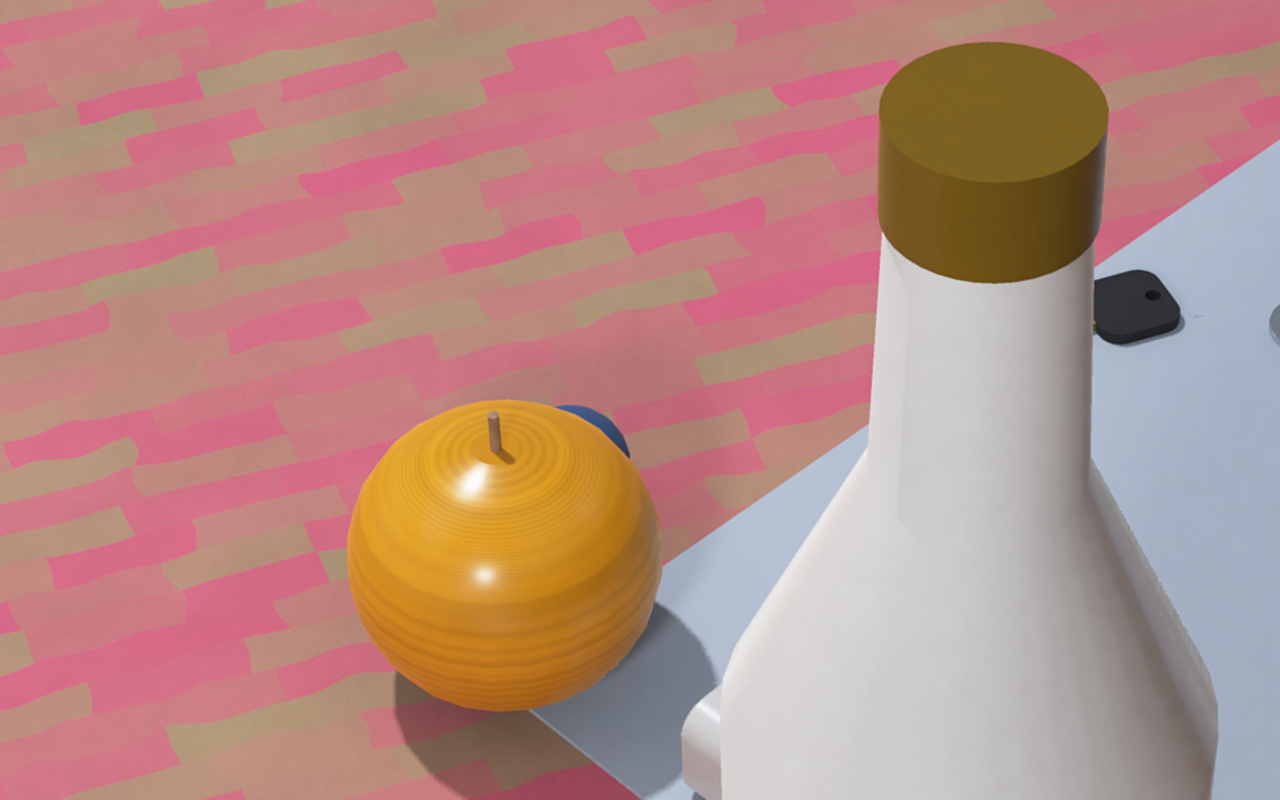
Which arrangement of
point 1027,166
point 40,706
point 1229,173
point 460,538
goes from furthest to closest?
point 1229,173, point 40,706, point 460,538, point 1027,166

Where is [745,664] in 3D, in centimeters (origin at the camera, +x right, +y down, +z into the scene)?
(1.6, 4.0, 53.0)

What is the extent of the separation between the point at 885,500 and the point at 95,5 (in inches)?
21.70

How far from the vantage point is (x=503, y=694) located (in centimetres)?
76.0

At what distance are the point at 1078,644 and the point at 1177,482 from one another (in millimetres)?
344

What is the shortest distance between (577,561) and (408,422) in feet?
0.411

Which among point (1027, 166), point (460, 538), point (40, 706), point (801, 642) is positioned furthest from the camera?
point (40, 706)

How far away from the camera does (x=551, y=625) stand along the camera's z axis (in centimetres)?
74.8

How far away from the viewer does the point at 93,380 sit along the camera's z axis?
877 millimetres

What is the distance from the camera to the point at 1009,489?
1.581ft

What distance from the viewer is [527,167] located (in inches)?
36.77

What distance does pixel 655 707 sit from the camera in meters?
0.786

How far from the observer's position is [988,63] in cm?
46.4

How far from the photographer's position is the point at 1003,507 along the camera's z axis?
484mm

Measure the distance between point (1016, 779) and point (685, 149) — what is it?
45.6 cm

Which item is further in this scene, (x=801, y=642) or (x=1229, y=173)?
(x=1229, y=173)

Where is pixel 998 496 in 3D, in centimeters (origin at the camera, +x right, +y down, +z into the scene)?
(5.0, 1.3, 48.3)

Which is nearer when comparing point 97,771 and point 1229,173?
point 97,771

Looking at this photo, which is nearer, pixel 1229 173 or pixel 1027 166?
pixel 1027 166

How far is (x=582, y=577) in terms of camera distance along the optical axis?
74.8cm

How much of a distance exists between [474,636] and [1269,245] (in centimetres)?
26.4

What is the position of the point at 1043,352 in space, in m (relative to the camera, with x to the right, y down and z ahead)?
(0.054, -0.006, 0.468)

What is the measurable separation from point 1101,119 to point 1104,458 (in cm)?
39.3
